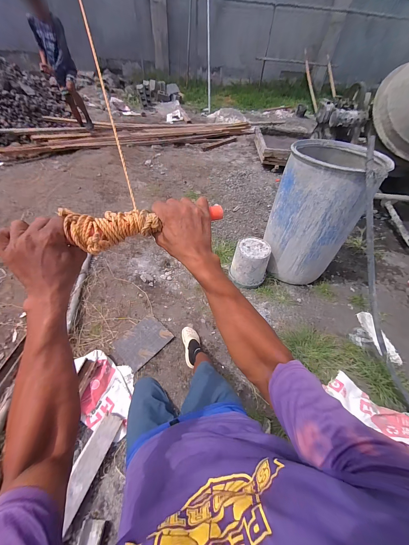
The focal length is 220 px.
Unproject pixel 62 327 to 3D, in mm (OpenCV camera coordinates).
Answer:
(-216, 85, 338)

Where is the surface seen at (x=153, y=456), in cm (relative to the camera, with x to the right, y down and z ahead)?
(-11.6, 42.1, 50.6)

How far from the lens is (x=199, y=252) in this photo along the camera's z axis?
355 millimetres

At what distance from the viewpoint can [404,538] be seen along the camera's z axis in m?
0.139

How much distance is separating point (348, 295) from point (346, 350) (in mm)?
549

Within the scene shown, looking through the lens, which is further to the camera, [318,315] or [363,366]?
[318,315]

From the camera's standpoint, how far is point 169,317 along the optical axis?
1553 mm

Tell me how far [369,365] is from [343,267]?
0.940 m

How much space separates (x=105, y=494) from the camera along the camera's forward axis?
0.996m

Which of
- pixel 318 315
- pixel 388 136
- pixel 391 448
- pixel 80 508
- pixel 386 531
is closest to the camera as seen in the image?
pixel 386 531

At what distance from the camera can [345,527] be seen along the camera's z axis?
0.512 ft

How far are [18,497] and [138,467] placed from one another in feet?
1.115

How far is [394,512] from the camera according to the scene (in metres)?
0.150

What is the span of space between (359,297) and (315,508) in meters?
1.963

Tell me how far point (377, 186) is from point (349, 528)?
147.2 cm

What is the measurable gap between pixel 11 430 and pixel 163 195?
8.319 ft

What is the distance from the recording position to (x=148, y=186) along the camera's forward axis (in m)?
2.638

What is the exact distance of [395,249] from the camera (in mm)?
2261

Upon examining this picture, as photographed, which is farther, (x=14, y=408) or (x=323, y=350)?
(x=323, y=350)

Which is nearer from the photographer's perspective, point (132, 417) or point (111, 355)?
point (132, 417)

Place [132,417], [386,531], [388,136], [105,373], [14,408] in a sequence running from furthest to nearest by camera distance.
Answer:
[388,136] → [105,373] → [132,417] → [14,408] → [386,531]

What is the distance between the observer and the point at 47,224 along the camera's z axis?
0.329 meters

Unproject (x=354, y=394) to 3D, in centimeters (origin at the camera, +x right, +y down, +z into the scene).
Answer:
(84.4, 68.3, 124.4)
